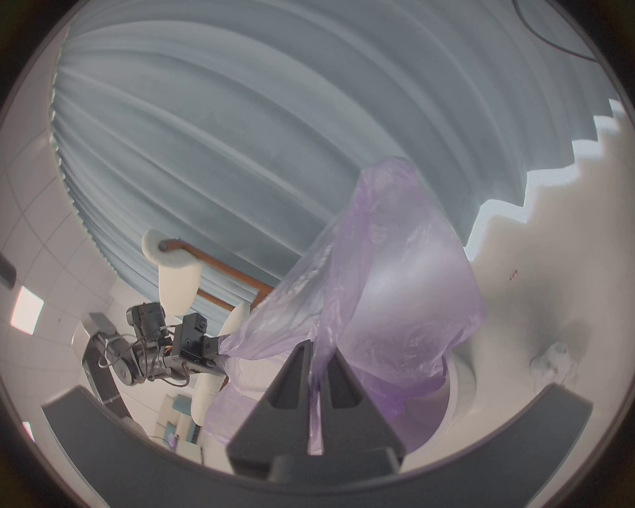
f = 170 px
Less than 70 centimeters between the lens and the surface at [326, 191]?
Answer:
Yes.
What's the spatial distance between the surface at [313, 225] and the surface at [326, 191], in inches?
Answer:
6.1 inches
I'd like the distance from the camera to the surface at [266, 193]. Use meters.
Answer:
It's roughly 0.490 meters from the lens.
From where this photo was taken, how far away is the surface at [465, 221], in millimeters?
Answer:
375 millimeters from the camera.
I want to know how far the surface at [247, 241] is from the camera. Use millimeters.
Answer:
620 millimeters, roughly.
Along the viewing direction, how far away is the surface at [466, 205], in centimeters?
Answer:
36.5 centimeters.
